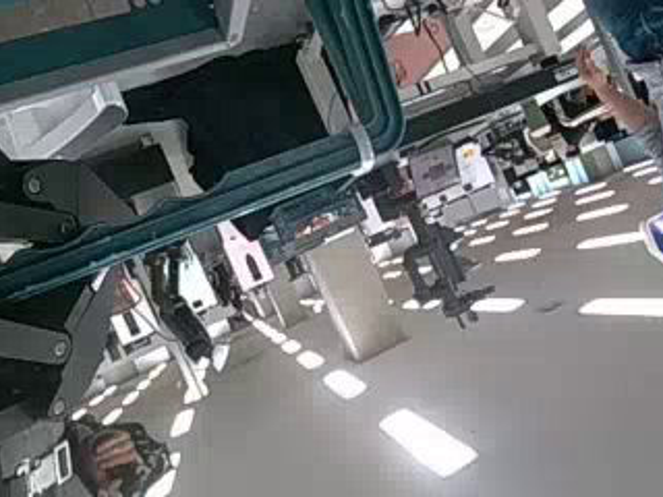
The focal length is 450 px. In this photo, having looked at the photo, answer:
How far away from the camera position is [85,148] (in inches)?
61.39

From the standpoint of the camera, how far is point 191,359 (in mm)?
2499

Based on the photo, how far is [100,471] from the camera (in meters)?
0.90

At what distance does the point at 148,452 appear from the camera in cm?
96.1

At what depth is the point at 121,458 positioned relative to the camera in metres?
0.93
